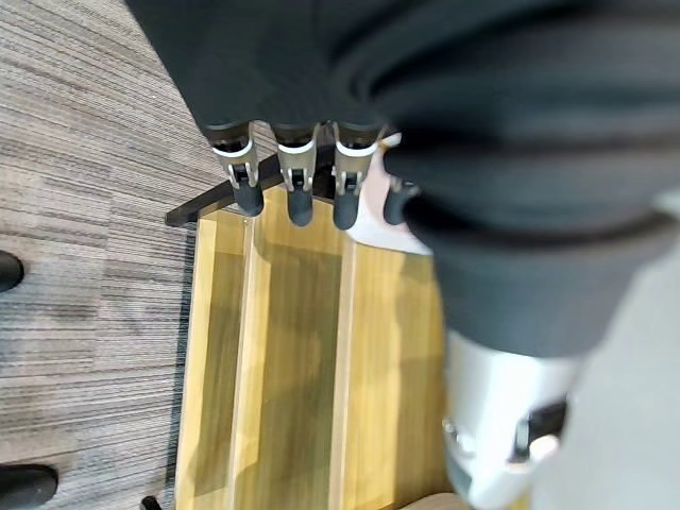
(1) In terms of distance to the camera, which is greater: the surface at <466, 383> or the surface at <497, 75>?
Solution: the surface at <466, 383>
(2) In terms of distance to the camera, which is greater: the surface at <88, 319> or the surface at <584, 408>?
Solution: the surface at <88, 319>
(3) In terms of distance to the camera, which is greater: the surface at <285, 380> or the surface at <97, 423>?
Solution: the surface at <97, 423>
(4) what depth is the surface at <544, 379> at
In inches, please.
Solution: 2.5 inches
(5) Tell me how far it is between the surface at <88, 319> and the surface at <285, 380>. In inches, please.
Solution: 13.4 inches
